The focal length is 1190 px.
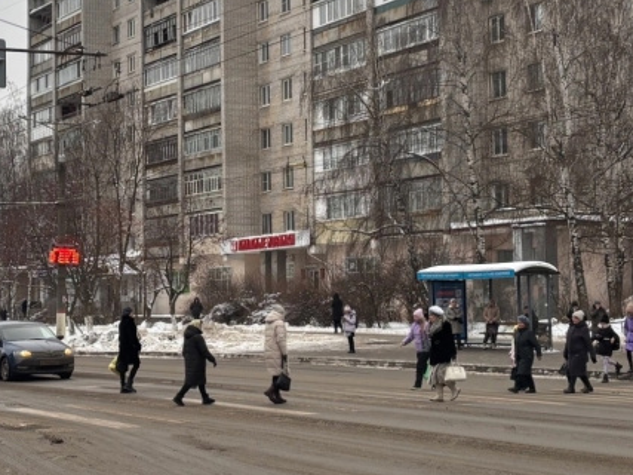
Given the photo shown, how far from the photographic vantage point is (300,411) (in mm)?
19224

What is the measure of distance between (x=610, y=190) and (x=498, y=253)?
1795 centimetres

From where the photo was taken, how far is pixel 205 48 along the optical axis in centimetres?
7938

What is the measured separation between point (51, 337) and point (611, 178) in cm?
2004

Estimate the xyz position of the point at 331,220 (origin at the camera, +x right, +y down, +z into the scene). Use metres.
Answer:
(0.67, -0.82, 61.21)

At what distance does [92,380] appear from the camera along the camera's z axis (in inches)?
1139

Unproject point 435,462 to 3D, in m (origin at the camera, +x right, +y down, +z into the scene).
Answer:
(1.27, 2.44, 12.94)

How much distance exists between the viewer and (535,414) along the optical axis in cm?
1903

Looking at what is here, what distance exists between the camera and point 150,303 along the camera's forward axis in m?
72.2

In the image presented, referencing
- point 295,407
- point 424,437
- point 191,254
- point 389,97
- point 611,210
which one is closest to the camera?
point 424,437

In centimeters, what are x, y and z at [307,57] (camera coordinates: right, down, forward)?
(-67, -1090, 7391)

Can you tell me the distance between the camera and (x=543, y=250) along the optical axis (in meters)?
55.4

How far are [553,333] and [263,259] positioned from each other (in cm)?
3391

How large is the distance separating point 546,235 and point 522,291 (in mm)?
19432

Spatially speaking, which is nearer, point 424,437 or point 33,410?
point 424,437

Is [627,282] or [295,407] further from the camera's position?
[627,282]

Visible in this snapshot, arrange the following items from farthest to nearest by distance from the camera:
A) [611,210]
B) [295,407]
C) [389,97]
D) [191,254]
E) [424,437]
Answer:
[191,254] > [389,97] > [611,210] > [295,407] > [424,437]

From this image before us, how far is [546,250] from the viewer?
55481 millimetres

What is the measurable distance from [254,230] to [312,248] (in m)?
15.6

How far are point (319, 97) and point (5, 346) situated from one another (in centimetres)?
2329

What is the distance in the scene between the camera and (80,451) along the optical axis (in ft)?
46.1

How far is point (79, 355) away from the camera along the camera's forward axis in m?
45.4

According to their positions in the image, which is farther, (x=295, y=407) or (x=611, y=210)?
(x=611, y=210)
